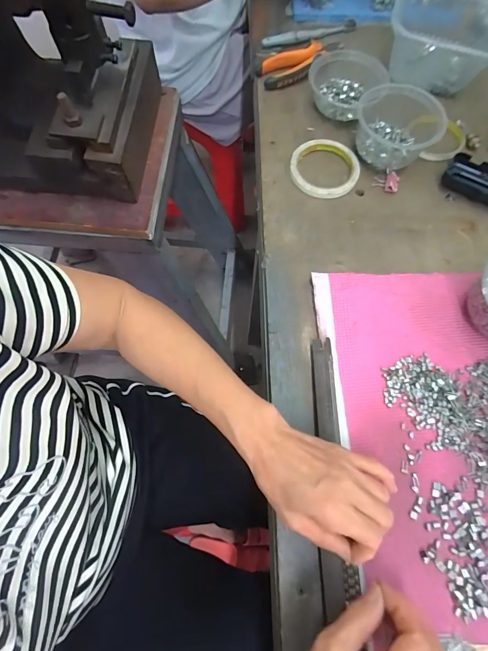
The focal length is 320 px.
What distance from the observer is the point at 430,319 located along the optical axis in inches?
15.11

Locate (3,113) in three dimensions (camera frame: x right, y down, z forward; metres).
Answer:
(-0.313, -0.275, 0.421)

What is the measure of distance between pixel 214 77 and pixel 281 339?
684 millimetres

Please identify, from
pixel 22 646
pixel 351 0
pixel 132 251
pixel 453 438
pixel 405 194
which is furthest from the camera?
pixel 351 0

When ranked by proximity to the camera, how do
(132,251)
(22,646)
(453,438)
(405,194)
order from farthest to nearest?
(132,251) > (405,194) > (453,438) > (22,646)

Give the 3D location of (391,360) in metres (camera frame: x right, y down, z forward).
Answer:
(0.166, 0.040, 0.365)

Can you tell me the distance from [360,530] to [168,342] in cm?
22.6

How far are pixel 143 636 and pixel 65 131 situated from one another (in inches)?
24.80

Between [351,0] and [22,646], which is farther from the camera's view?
[351,0]

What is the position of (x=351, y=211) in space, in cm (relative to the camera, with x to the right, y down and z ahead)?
(14.8, -15.7, 44.6)

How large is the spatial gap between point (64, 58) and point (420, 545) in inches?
26.35

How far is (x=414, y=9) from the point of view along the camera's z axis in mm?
536

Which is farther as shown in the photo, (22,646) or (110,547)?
(110,547)

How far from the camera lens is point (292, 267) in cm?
41.3

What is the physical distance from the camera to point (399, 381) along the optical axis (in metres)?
0.36

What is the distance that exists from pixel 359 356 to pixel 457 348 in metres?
0.12

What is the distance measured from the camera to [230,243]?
1.00 metres

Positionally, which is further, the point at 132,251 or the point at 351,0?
the point at 351,0

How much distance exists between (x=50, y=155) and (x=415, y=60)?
60.2 centimetres

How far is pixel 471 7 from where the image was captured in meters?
0.56

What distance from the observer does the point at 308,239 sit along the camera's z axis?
1.397 ft

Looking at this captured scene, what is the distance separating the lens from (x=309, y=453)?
0.28 m

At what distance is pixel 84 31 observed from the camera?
0.37 m
